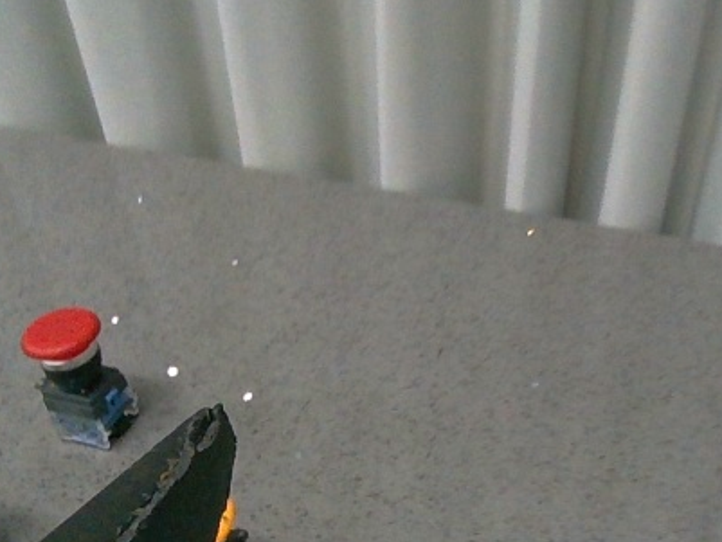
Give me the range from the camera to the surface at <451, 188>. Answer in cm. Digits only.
68.7

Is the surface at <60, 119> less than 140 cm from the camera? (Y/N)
Y

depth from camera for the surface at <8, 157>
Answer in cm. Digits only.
77.1

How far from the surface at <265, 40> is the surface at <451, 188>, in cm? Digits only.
21.5

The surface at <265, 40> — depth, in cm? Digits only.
64.5

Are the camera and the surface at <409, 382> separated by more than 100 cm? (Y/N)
N

